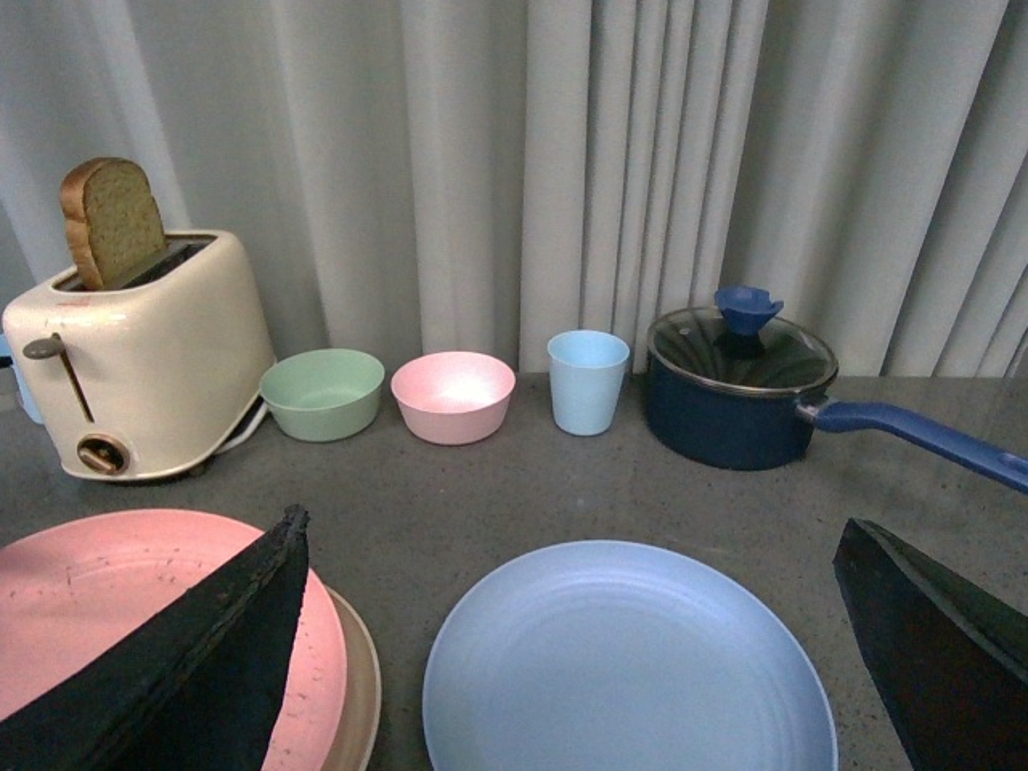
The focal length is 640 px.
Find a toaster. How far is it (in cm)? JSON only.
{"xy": [145, 368], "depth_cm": 48.3}
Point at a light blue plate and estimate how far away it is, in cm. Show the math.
Pixel: (595, 654)
Opposite edges: (431, 656), (805, 656)
Size in pixels = 805 - 431 = 374 px
True size ≈ 22.1 cm
Depth = focal length × true size / size in pixels = 640 × 22.1 / 374 = 37.8 cm
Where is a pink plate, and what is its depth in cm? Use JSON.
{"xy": [81, 582], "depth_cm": 39.2}
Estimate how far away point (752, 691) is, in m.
0.376
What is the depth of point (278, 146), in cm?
61.5
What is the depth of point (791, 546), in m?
0.491
